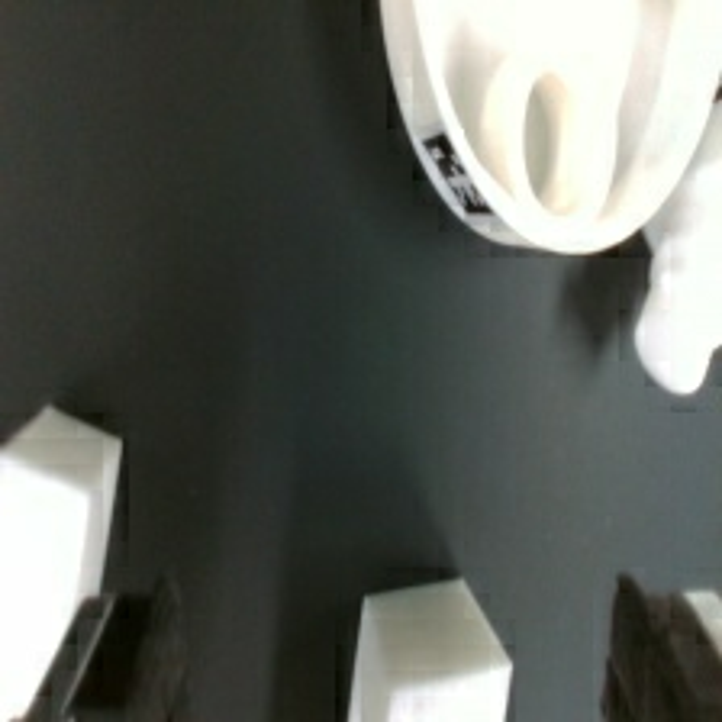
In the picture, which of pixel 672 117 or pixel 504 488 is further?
pixel 504 488

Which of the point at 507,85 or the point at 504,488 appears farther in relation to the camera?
the point at 504,488

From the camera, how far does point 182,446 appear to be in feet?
0.503

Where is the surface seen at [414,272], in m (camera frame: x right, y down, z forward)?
(0.016, -0.015, 0.165)

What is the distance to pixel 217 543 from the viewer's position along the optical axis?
0.158m

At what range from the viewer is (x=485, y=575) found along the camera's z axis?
0.178 metres

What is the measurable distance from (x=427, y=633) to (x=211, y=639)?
2.64 inches

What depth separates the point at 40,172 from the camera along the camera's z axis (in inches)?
5.55

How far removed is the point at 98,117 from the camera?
14.3 centimetres

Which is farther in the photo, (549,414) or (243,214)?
(549,414)

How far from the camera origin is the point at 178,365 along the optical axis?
152mm

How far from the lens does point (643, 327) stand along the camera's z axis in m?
0.161

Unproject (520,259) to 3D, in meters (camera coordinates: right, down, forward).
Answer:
(0.052, -0.018, 0.172)

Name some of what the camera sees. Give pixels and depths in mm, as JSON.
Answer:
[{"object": "round seat", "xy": [485, 82], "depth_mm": 163}]

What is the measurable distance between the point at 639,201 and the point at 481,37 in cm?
5.5

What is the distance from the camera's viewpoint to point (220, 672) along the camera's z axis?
161 mm

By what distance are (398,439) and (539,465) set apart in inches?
2.05

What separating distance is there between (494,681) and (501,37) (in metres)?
0.111
